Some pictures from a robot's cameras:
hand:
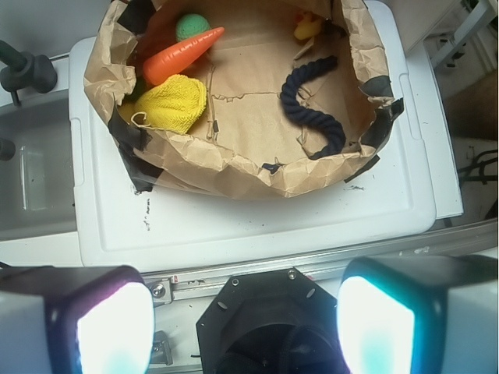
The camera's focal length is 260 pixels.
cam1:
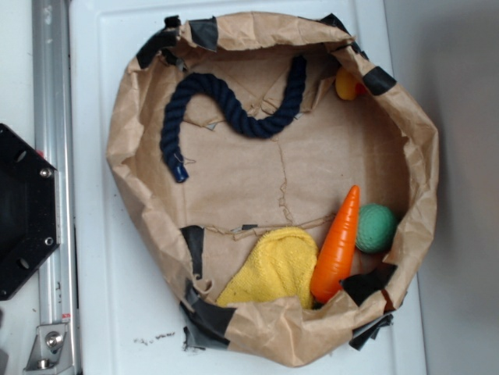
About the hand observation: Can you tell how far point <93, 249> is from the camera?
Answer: The depth is 29.2 cm.
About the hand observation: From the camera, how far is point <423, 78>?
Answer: The camera is 31.3 cm from point <423, 78>.
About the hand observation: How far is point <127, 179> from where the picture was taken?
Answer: That's 29.9 cm.
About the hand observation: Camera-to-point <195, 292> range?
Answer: The camera is 28.8 cm from point <195, 292>.
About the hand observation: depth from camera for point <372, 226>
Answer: I'd estimate 29.7 cm.
